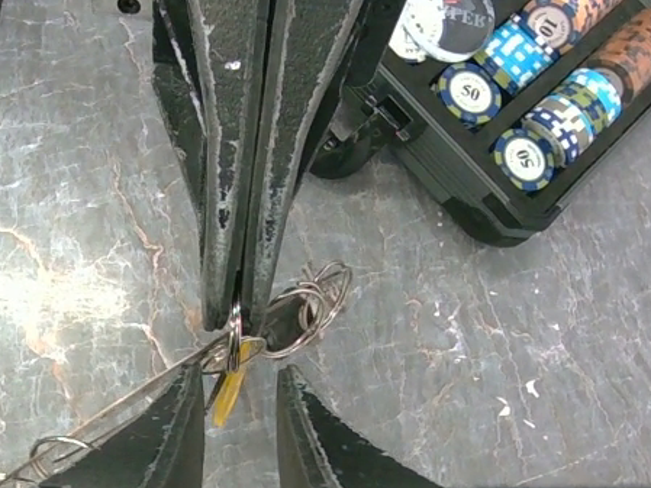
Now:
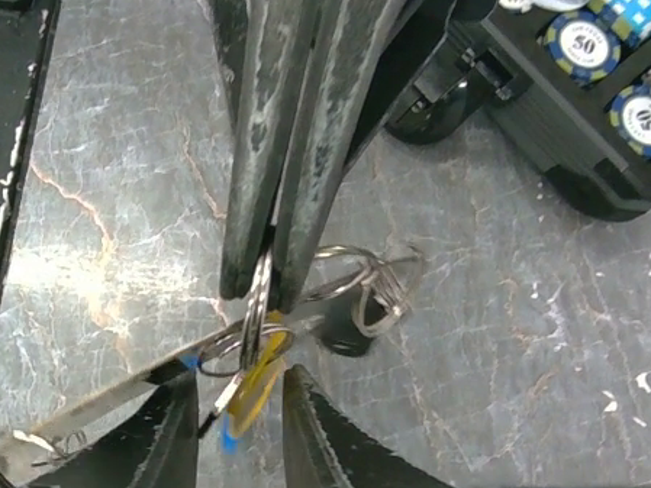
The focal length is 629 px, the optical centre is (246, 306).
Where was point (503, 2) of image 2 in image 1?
[401, 54]
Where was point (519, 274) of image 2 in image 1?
[423, 294]
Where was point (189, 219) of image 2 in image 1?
[120, 250]
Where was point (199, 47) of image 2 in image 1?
[127, 88]
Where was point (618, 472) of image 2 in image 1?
[512, 469]
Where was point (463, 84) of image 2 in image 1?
[368, 125]
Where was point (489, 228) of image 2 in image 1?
[395, 253]
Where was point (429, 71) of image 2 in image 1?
[340, 111]
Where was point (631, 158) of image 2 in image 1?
[512, 193]
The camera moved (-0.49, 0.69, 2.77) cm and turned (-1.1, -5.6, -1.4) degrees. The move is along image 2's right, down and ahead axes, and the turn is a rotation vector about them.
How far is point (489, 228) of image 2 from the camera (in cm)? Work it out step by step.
In image 1: (395, 253)
Lens distortion: small
With the camera's turn undone = (395, 253) rotated by (1.1, 5.6, 1.4) degrees = (463, 244)
Disparity in x = 463 - 489 = -26 px
Pixels from centre = 463 - 246 = 217 px
Depth = (focal length × move right - pixels from centre × move ahead) / disparity = (629 × (-0.49) - 217 × 2.77) / (-26) = (-308.21 - 601.09) / (-26) = -909.3 / (-26) = 35.0 cm
